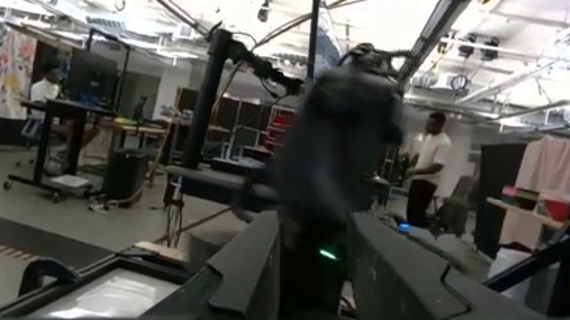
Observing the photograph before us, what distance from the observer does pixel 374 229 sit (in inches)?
3.75

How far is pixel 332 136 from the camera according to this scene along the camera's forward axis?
248 millimetres

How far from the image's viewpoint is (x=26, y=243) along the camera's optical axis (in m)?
2.891

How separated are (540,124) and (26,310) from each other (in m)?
5.635

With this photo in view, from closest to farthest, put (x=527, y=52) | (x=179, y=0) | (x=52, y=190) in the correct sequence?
(x=52, y=190) → (x=527, y=52) → (x=179, y=0)

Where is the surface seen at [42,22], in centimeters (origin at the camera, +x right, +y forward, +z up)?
(-322.5, 550.3, 182.2)

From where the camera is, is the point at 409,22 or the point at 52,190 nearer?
the point at 52,190

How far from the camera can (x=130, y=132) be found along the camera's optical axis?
4965mm

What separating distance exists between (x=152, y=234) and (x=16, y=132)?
133.23 inches

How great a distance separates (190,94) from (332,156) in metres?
5.114

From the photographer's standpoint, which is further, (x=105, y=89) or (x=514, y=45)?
(x=514, y=45)

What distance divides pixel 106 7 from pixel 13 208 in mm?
3003

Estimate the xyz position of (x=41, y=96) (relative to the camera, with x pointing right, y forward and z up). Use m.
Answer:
(-2.582, 4.395, 0.677)

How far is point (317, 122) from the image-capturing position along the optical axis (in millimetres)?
251

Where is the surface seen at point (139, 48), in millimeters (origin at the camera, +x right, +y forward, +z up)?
(-1885, 5403, 1433)

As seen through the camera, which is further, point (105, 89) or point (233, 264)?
point (105, 89)

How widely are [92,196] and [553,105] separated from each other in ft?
16.735

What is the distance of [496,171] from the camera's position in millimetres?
4522

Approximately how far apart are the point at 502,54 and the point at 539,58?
371 mm

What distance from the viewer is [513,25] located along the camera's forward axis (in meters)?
4.690

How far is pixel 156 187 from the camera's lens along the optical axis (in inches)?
210.21

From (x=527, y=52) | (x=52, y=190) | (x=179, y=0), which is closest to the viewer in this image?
(x=52, y=190)

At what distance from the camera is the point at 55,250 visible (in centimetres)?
290.1
